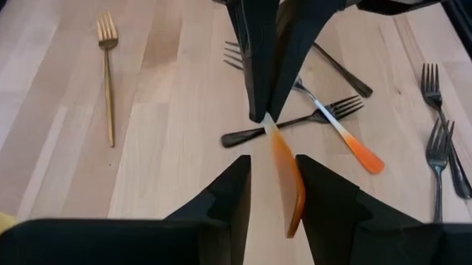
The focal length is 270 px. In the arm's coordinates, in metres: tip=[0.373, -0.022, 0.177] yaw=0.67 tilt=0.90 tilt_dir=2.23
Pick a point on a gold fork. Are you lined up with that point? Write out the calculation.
Gold fork: pixel (107, 32)
Where the gripper would land if it went straight down: (255, 234)
Gap right in the image ≈ -0.218 m
Gap up in the image ≈ 0.275 m
Image right, in the arm's axes = (cos(yaw), sin(yaw)) = (cos(0.67), sin(0.67)) = (0.784, 0.621)
Image up, in the arm's axes = (-sin(yaw), cos(yaw)) = (-0.621, 0.784)
Move = gap right × image right + gap up × image up = -0.218 × (0.784, 0.621) + 0.275 × (-0.621, 0.784) = (-0.342, 0.080) m
New position = tip + move = (0.373, -0.022) + (-0.342, 0.080) = (0.031, 0.058) m
Length of the move = √((-0.342)² + 0.080²) = 0.351 m
Lined up (within 0.02 m)? 0.351 ≥ 0.02, so no
